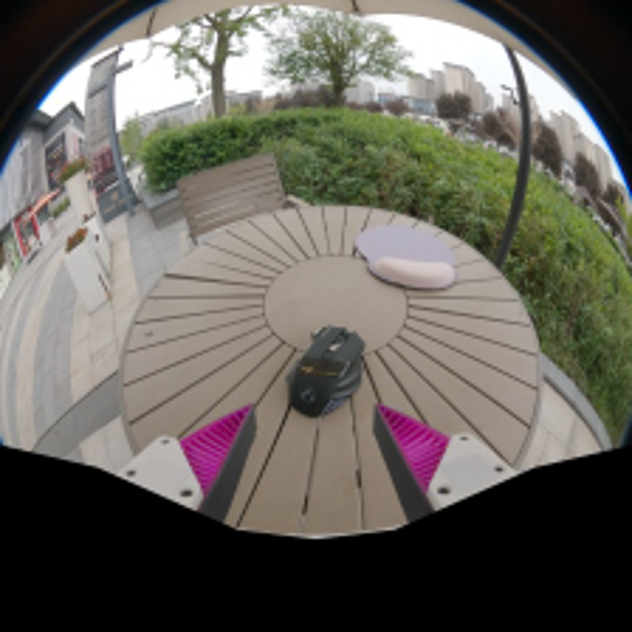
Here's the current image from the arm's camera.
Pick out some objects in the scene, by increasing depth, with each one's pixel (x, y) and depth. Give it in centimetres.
black computer mouse: [325, 376], 27.7 cm
purple mouse pad: [379, 241], 53.9 cm
brown wooden chair: [215, 196], 95.6 cm

